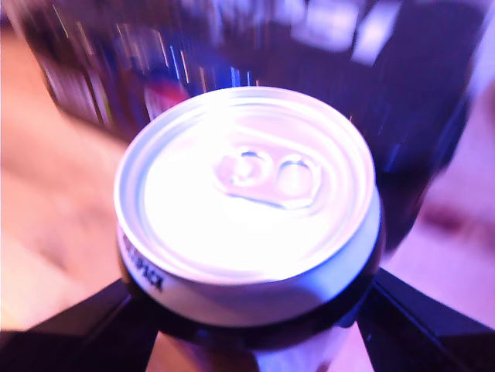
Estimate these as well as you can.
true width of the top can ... 2.4 inches
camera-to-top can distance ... 3.3 inches
